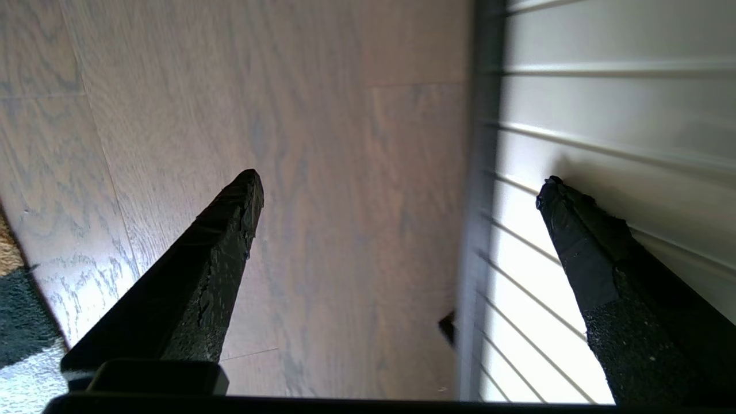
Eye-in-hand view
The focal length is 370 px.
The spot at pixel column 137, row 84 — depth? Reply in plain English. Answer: The spot at pixel column 137, row 84 has a depth from the camera of 0.336 m.
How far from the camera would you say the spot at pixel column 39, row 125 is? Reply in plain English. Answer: In this image, the depth of the spot at pixel column 39, row 125 is roughly 0.325 m.
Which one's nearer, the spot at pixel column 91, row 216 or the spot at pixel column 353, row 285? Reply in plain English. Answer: Checking the spot at pixel column 91, row 216 against the spot at pixel column 353, row 285, the one with less depth is the spot at pixel column 91, row 216.
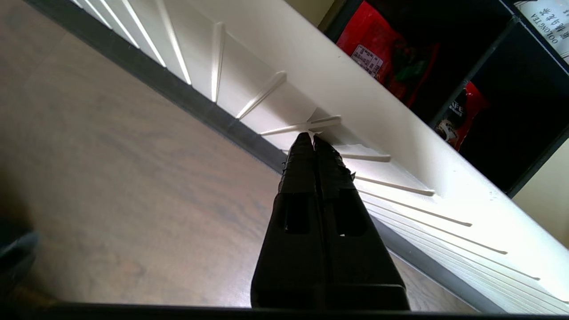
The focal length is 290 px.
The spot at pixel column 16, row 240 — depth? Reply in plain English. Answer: The spot at pixel column 16, row 240 has a depth from the camera of 0.392 m.
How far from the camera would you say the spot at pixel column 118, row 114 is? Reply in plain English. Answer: In this image, the depth of the spot at pixel column 118, row 114 is roughly 0.440 m.
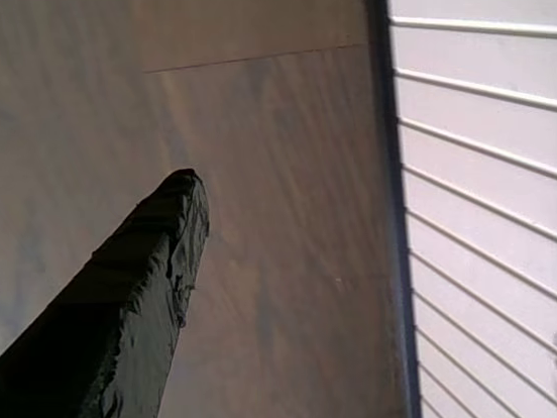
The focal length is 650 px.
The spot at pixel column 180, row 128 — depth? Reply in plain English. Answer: The spot at pixel column 180, row 128 has a depth from the camera of 0.379 m.
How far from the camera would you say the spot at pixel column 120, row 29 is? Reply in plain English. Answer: In this image, the depth of the spot at pixel column 120, row 29 is roughly 0.356 m.
